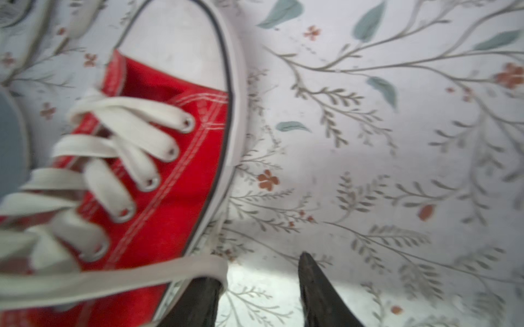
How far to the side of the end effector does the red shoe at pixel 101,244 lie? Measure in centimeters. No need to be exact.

left: 7

